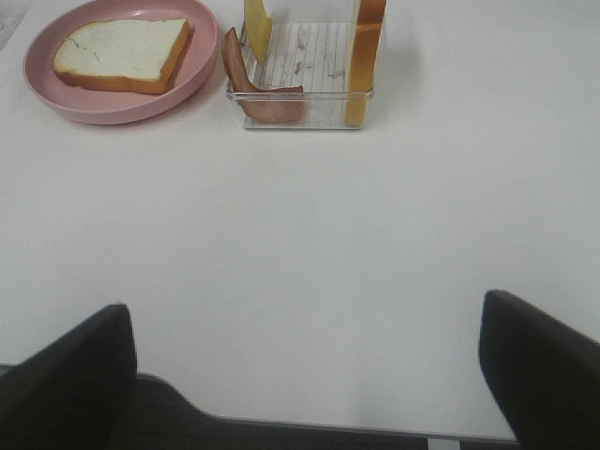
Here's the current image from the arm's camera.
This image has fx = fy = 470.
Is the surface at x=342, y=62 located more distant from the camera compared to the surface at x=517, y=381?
yes
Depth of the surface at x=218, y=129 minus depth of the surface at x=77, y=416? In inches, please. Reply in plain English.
The depth gap between the surface at x=77, y=416 and the farther surface at x=218, y=129 is 14.3 inches.
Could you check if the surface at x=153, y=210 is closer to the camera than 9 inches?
no
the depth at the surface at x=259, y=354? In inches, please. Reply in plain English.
The camera depth at the surface at x=259, y=354 is 12.9 inches.
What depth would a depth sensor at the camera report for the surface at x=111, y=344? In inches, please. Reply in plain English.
In this image, the depth of the surface at x=111, y=344 is roughly 4.1 inches.
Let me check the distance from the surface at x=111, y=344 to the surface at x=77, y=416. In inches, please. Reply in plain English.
The surface at x=111, y=344 and the surface at x=77, y=416 are 0.7 inches apart.
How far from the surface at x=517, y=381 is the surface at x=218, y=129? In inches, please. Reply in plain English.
A straight line from the surface at x=218, y=129 to the surface at x=517, y=381 would be 15.4 inches long.
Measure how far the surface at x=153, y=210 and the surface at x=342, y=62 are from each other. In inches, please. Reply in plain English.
distance from the surface at x=153, y=210 to the surface at x=342, y=62 is roughly 9.9 inches
